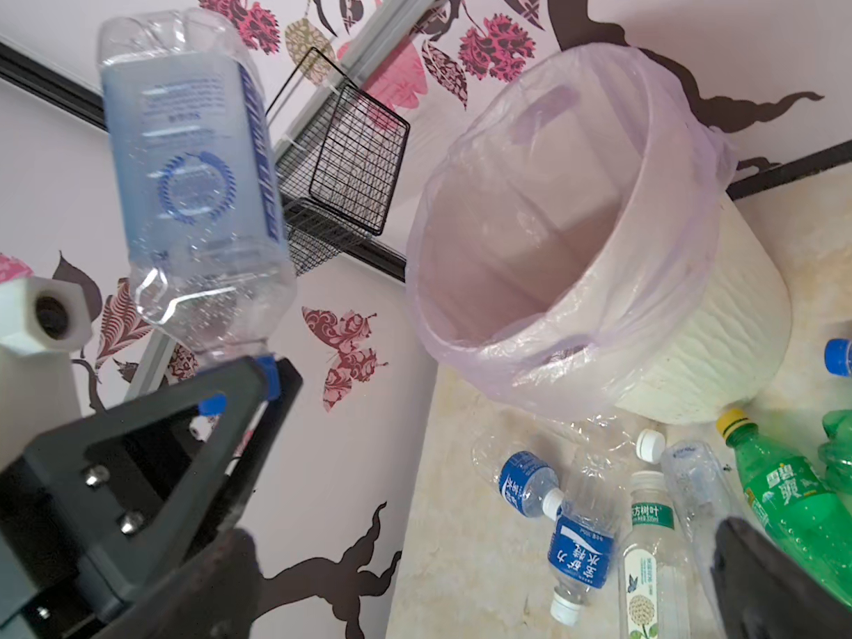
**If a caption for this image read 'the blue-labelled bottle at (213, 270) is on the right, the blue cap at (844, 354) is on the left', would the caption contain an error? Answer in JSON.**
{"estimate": "yes"}

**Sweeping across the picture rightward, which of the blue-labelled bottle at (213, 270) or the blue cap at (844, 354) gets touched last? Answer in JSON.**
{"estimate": "the blue cap"}

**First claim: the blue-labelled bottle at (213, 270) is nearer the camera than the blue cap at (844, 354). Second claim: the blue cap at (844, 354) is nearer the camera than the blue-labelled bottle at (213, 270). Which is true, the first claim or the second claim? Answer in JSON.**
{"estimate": "the first claim"}

